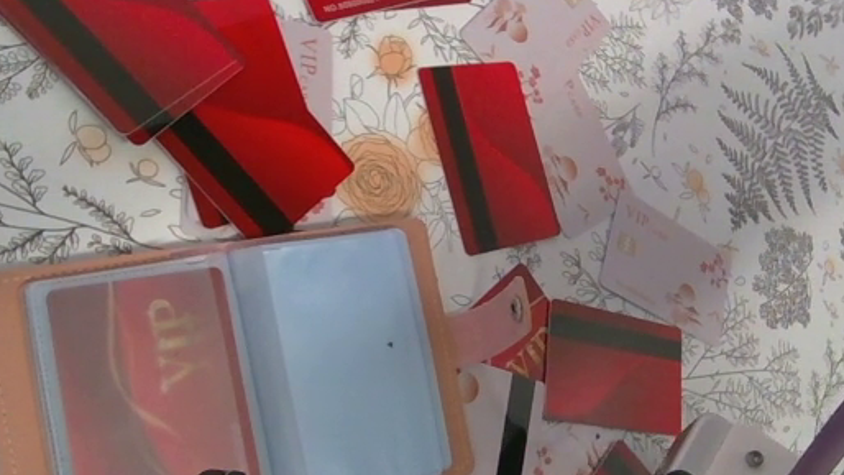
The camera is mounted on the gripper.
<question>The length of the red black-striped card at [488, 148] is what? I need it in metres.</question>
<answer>0.085 metres</answer>
